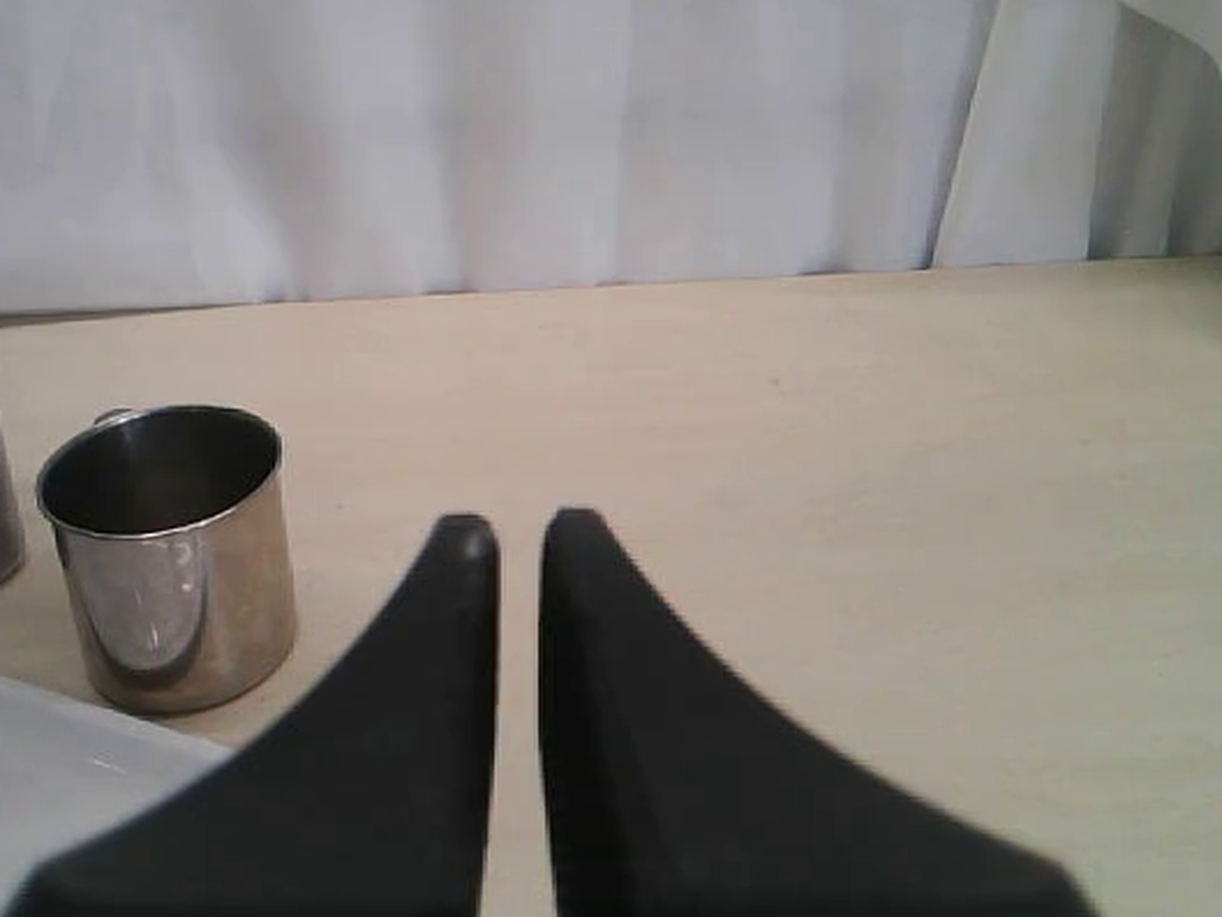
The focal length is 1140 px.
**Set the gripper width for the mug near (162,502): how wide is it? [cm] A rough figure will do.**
I'd put it at 8 centimeters.

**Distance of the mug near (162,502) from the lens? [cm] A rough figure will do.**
Approximately 44 centimeters.

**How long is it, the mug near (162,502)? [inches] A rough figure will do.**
Estimated 4 inches.

